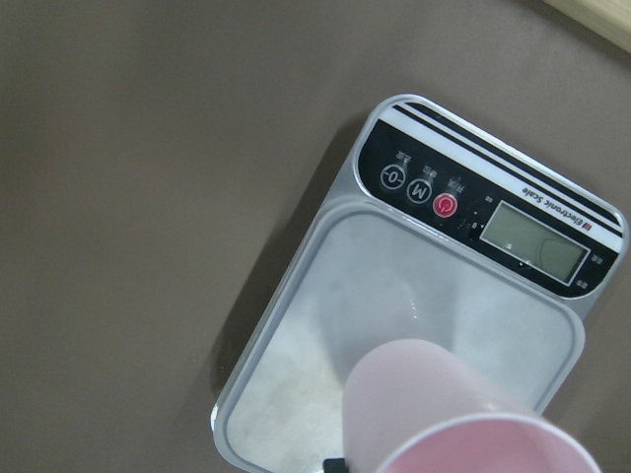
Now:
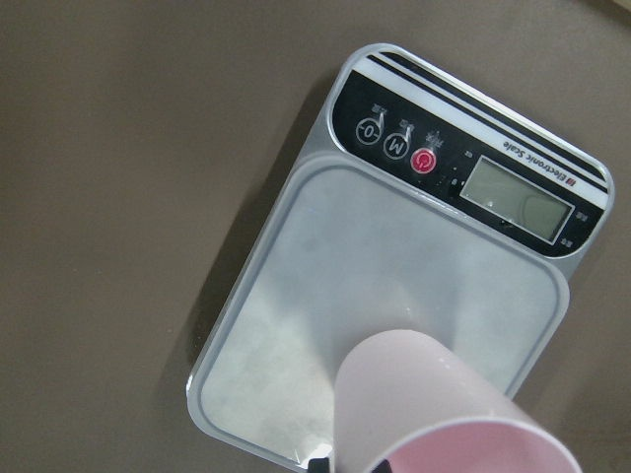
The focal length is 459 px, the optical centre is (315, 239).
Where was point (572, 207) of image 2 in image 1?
[588, 250]
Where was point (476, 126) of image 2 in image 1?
[496, 173]
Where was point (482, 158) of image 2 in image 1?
[502, 203]
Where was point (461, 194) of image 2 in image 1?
[481, 237]
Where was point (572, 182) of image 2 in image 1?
[588, 227]
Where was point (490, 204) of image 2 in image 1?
[509, 247]
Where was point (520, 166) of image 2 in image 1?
[538, 211]
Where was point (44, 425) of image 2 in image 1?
[72, 448]
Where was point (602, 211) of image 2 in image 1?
[617, 254]
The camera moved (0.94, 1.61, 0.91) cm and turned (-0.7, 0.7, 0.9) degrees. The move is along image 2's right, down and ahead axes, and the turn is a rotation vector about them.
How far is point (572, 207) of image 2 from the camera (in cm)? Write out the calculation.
Match in image 1: (588, 250)
Lens distortion: small
With the camera's turn undone = (588, 250) rotated by (0.7, -0.7, -0.9) degrees = (581, 240)
Disparity in y = 240 − 207 = 33 px
Pixels from centre = 240 − 239 = 1 px
Depth = (focal length × move down − pixels from centre × move ahead) / disparity = (459 × 1.61 − 1 × 0.91) / 33 = (738.99 − 0.91) / 33 = 738.08 / 33 = 22.4 cm
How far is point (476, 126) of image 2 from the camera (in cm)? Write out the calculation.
Match in image 1: (496, 173)
Lens distortion: small
With the camera's turn undone = (496, 173) rotated by (0.7, -0.7, -0.9) degrees = (489, 165)
Disparity in y = 165 − 126 = 39 px
Pixels from centre = 165 − 239 = -74 px
Depth = (focal length × move down − pixels from centre × move ahead) / disparity = (459 × 1.61 − (-74) × 0.91) / 39 = (738.99 − (-67.34)) / 39 = 806.33 / 39 = 20.7 cm
